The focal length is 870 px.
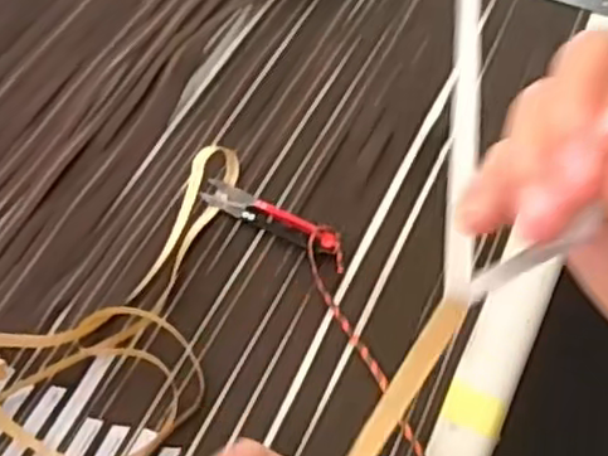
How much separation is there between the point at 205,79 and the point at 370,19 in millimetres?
150

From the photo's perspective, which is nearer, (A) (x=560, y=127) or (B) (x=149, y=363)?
(A) (x=560, y=127)

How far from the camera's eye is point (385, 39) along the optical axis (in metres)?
0.704

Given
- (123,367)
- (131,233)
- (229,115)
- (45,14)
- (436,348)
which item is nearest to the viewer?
(436,348)

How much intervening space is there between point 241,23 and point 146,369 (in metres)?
0.312

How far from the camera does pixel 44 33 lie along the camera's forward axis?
714mm

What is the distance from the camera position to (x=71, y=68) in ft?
2.259

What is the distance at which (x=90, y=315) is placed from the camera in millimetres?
563

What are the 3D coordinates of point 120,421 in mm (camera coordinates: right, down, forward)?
(-108, 114, 519)

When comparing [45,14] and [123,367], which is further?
[45,14]

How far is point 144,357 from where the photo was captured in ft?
1.772

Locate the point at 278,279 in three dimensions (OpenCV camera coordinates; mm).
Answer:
(-16, 33, 571)

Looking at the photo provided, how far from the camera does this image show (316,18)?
2.367 ft

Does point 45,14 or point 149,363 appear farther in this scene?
point 45,14

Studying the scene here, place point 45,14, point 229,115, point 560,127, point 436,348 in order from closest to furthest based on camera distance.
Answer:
point 560,127, point 436,348, point 229,115, point 45,14

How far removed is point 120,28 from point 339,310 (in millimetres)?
317

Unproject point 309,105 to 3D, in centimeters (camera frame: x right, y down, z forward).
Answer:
(0.4, -9.5, 67.2)

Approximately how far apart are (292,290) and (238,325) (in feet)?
0.137

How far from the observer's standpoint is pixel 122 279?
0.579 metres

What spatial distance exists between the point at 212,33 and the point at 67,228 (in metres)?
0.206

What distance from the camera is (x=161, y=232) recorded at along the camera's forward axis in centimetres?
59.7

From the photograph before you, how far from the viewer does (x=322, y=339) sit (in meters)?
0.545

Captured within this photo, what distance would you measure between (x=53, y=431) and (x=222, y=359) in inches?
4.15
